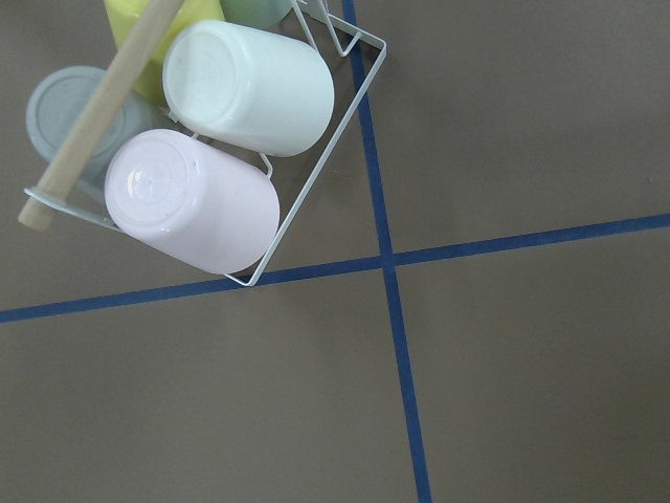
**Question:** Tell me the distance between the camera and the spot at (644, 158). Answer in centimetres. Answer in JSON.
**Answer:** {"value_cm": 36.3}

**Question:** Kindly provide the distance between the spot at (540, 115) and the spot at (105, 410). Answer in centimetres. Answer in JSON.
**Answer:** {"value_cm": 41.9}

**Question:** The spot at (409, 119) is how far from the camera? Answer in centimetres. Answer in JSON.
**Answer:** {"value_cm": 38.7}

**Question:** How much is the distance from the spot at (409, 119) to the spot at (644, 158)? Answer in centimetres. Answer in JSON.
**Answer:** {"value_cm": 17.7}

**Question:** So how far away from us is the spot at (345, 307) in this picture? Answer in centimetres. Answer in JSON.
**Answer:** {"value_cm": 38.1}

